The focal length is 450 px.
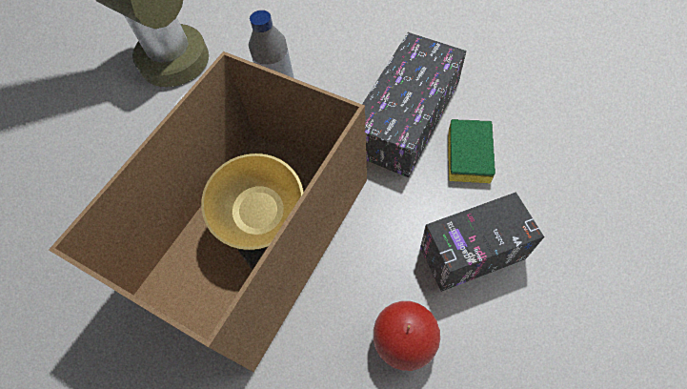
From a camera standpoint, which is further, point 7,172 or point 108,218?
point 7,172

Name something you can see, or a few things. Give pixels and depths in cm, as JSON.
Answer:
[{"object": "box", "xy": [410, 101], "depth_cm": 63.8}, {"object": "bowl", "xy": [250, 200], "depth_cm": 61.0}, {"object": "sponge", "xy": [471, 151], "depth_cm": 64.3}]

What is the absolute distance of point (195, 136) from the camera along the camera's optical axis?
57.9cm

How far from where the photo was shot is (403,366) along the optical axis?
49.0 cm

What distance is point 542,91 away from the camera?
2.368 ft

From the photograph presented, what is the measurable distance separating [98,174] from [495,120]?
2.032ft

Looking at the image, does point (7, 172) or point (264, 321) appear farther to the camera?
point (7, 172)

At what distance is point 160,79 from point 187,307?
392 millimetres

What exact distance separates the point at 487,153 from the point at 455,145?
46mm

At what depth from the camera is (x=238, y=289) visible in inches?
23.25

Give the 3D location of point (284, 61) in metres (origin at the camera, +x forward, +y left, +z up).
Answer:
(0.673, 0.088, 0.198)

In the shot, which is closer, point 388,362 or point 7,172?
point 388,362

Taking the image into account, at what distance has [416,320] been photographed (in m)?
0.491

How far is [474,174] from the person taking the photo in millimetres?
629

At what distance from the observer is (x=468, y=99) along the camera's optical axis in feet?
2.370

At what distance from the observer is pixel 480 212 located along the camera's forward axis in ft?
1.784

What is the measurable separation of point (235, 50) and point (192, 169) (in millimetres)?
305

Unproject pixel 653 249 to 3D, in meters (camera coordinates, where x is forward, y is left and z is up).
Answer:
(0.586, -0.407, -0.072)
